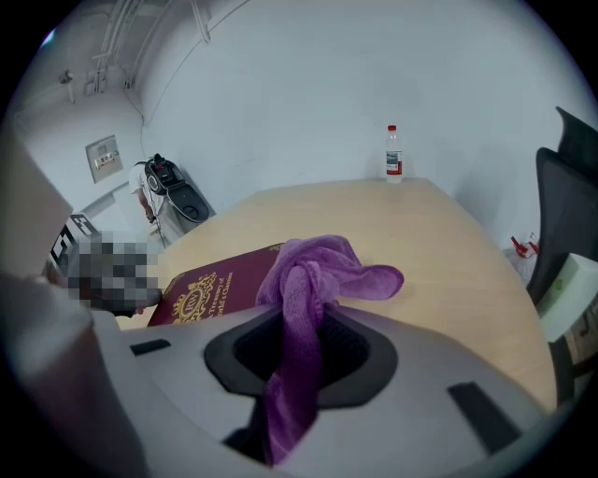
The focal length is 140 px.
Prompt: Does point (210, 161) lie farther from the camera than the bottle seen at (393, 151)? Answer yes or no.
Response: Yes

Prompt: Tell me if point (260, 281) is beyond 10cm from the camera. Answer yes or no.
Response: Yes

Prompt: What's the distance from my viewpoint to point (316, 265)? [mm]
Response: Around 91mm

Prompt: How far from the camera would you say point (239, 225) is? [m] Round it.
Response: Around 0.48m

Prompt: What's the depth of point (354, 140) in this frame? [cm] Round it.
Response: Around 58cm

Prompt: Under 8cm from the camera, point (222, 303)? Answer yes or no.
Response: No

